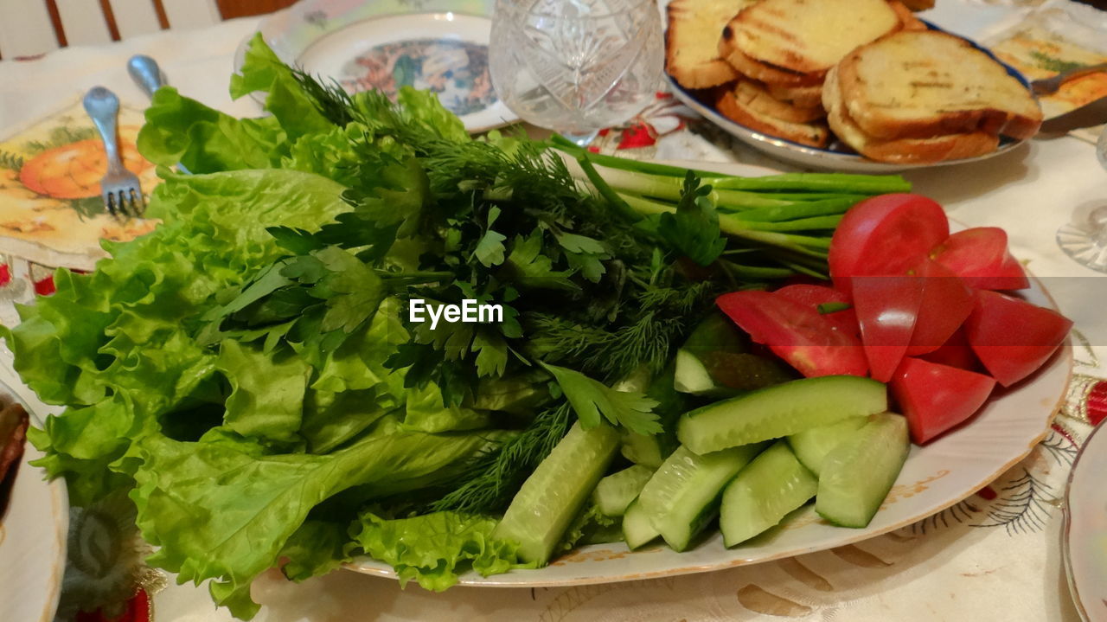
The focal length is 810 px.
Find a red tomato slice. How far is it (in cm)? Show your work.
Position in the image: (795, 333)
Endpoints: (720, 296), (867, 369)
Apparent size = sqrt((867 - 720)^2 + (369 - 296)^2) = 164 px
Physical size ≈ 6.6 cm
Distance from the camera = focal length * physical size / apparent size = 810 * 6.6 / 164 = 32.6 cm
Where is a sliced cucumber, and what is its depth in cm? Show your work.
Position in the image: (781, 411)
Endpoints: (676, 435), (886, 388)
Apparent size = sqrt((886 - 676)^2 + (435 - 388)^2) = 215 px
Physical size ≈ 8.0 cm
Distance from the camera = focal length * physical size / apparent size = 810 * 8.0 / 215 = 30.1 cm
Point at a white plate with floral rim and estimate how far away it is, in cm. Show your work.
Position in the image: (805, 527)
Endpoints: (346, 566), (1059, 405)
Apparent size = sqrt((1059 - 346)^2 + (566 - 405)^2) = 731 px
Physical size ≈ 26.8 cm
Distance from the camera = focal length * physical size / apparent size = 810 * 26.8 / 731 = 29.7 cm
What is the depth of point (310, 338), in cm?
28.9
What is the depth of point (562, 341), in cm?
30.3
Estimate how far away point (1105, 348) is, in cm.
37.9
